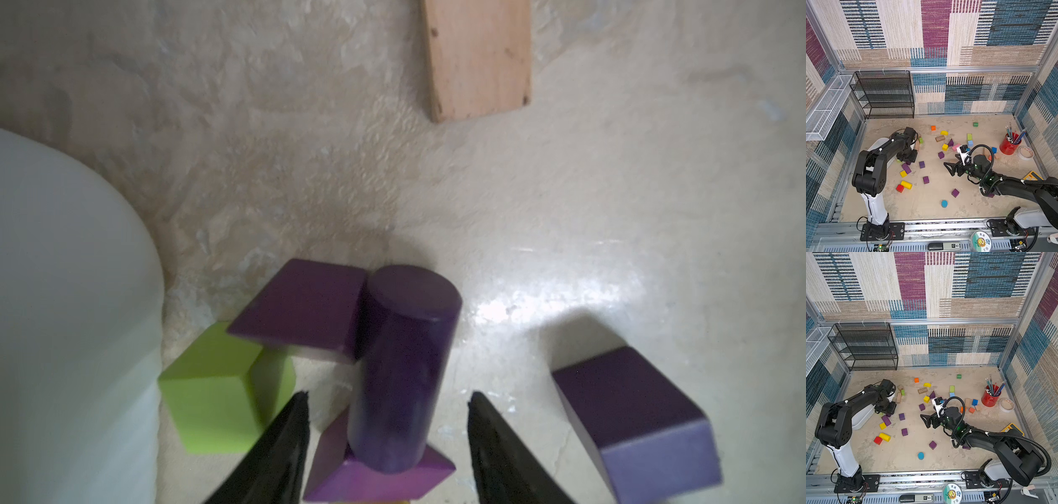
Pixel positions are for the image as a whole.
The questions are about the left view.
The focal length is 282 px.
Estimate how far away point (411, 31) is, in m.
0.08
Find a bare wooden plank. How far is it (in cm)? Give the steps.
Location: (477, 55)
Opposite edges: (429, 62), (532, 55)
Size in the image = √((532 - 429)² + (62 - 55)²) = 103 px
Physical size ≈ 2.5 cm
Depth = focal length · physical size / size in the image = 282 · 2.5 / 103 = 6.8 cm
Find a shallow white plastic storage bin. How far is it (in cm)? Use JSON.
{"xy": [66, 305], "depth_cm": 6.8}
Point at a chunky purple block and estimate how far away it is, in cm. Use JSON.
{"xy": [632, 415], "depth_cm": 8.8}
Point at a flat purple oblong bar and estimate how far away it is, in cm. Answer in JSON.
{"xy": [301, 305], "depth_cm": 7.7}
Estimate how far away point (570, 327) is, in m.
0.11
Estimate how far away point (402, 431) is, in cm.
8.9
